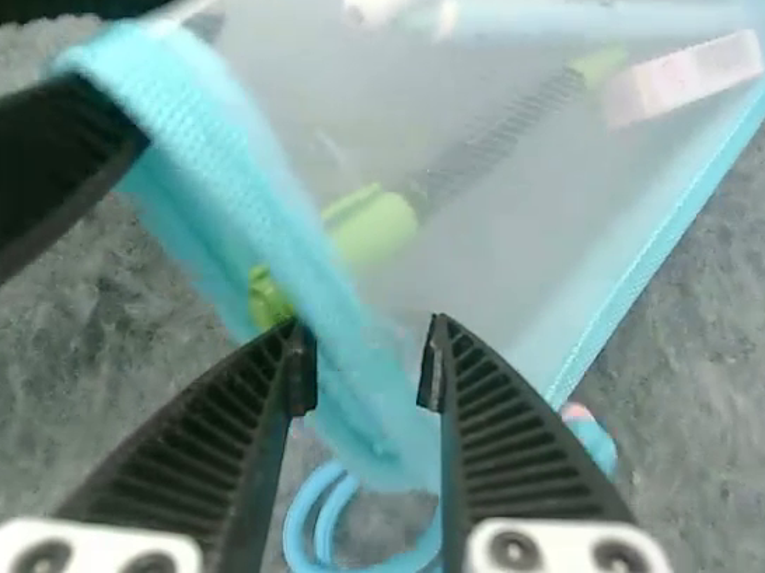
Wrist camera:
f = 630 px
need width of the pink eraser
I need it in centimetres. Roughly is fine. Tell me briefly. I'd say 2 centimeters.
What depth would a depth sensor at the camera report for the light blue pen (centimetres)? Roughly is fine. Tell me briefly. The depth is 20 centimeters.
